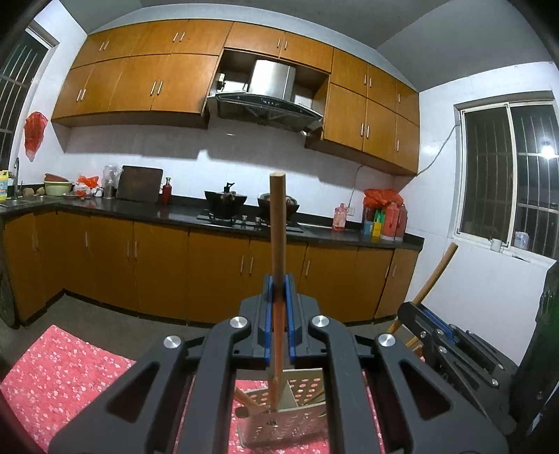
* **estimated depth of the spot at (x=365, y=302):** 1.6 m
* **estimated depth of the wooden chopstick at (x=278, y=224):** 0.1 m
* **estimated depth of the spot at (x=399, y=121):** 1.7 m
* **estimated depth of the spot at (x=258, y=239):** 1.3 m
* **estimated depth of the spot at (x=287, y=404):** 0.2 m
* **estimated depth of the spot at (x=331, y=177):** 2.0 m
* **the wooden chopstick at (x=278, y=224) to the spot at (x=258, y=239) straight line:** 1.2 m
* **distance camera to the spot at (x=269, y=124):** 1.7 m
